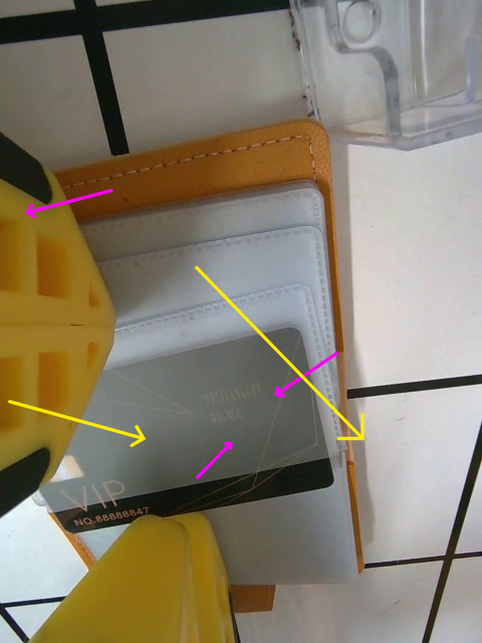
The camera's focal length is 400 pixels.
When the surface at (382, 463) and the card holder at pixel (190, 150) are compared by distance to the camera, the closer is the card holder at pixel (190, 150).
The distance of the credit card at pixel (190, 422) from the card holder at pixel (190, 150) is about 6.7 centimetres.
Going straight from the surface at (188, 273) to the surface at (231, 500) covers 7.6 centimetres.
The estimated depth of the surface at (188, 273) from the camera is 8.7 centimetres.
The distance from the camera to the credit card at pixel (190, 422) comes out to 10.6 centimetres.
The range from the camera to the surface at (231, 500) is 12.3 centimetres.
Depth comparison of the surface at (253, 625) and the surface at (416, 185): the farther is the surface at (253, 625).
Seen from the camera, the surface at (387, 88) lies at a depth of 8.2 centimetres.
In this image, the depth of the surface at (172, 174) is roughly 8.1 centimetres.
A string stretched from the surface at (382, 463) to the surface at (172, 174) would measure 11.8 centimetres.
